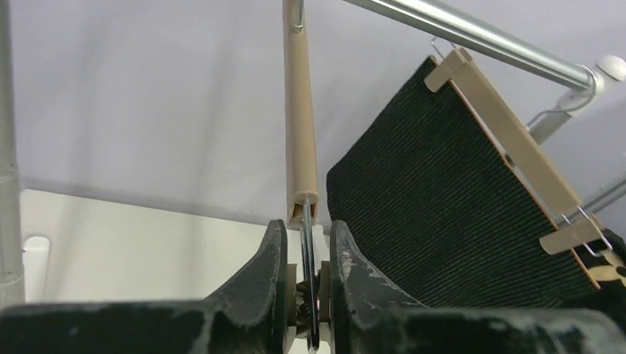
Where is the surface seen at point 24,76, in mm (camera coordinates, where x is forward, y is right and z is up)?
(466, -351, 123)

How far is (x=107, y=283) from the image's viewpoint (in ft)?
1.840

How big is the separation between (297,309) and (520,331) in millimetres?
90

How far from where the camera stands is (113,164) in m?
0.600

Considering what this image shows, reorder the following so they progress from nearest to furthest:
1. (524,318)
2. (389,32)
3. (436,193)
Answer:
(524,318), (436,193), (389,32)

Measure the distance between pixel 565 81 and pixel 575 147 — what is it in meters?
0.537

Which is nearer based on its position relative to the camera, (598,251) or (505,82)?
(505,82)

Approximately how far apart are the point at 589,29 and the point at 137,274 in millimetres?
787

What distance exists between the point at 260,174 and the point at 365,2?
0.495m

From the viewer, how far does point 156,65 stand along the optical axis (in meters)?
0.490

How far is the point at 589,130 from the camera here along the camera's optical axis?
74.7 centimetres

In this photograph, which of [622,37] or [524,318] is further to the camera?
[622,37]

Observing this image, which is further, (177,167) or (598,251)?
(598,251)

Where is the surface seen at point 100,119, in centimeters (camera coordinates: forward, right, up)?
(53.3, -29.5, 8.0)

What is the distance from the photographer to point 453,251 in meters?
0.467

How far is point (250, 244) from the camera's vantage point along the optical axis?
28.68 inches

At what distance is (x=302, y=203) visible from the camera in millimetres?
148

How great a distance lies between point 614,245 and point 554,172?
1.913 ft

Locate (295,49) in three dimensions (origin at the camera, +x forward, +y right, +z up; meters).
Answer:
(0.187, -0.008, 0.062)

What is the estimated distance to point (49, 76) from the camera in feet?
1.548

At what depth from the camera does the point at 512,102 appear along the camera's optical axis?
0.664 meters

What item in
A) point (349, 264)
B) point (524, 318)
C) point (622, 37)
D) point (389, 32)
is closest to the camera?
point (524, 318)

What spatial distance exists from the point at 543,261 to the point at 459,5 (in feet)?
1.115
